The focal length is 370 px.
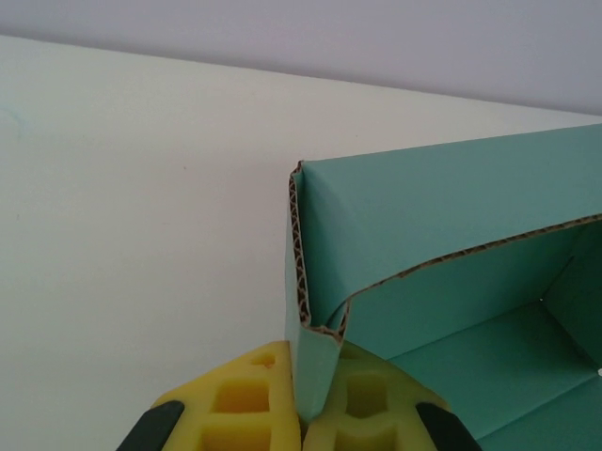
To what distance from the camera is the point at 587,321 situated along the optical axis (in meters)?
0.21

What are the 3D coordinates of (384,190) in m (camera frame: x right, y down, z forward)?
(0.021, -0.009, 0.092)

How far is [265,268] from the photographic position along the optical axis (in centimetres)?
29.9

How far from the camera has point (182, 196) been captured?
1.063ft

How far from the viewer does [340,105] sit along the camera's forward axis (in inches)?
17.69

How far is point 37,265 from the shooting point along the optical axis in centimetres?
26.3

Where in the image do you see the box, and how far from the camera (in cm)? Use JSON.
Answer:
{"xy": [423, 207], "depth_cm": 8.5}

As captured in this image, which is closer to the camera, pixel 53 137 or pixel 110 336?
pixel 110 336

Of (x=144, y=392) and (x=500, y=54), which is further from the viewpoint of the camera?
(x=500, y=54)

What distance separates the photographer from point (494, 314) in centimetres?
22.4

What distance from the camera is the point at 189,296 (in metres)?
0.27

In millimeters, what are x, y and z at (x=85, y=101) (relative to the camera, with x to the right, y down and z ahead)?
(-214, -125, 367)

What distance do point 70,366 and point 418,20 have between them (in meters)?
0.48

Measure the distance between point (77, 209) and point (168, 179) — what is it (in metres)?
0.08

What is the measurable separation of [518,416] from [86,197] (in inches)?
13.30

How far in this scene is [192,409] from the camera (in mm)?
62

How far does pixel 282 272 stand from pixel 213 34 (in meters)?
0.30

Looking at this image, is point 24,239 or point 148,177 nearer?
point 24,239
